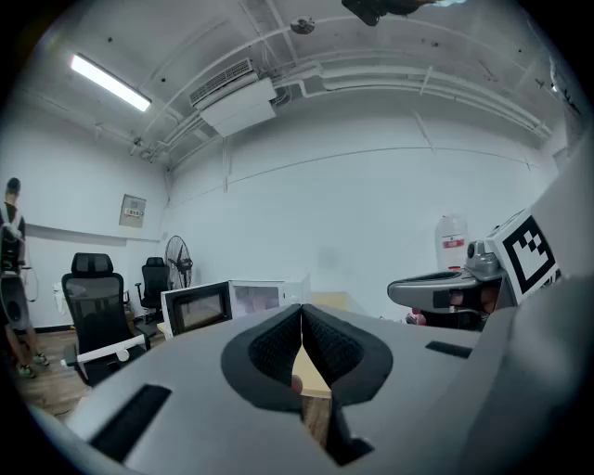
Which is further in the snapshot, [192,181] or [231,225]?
[192,181]

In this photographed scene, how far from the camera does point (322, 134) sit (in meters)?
1.436

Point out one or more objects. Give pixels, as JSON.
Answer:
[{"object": "microwave", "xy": [255, 298]}]

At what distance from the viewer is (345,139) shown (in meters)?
1.352

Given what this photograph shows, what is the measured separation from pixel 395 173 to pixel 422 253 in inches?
32.23

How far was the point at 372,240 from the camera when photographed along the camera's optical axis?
1.189 metres

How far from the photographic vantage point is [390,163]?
1193 millimetres

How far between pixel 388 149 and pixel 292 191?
114.8cm

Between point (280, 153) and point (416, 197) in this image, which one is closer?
point (416, 197)

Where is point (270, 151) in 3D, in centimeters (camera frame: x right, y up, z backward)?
(-34.8, 109.6, -160.9)

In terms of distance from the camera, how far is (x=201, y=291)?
549 mm

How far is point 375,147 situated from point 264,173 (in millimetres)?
1312

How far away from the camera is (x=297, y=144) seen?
4.961 ft

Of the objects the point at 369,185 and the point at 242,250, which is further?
the point at 242,250

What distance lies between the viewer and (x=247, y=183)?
1649 mm

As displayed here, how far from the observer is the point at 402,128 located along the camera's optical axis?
1168 millimetres

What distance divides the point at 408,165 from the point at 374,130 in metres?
0.575

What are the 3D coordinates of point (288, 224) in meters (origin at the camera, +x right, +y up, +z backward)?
(-0.100, 0.138, -1.436)
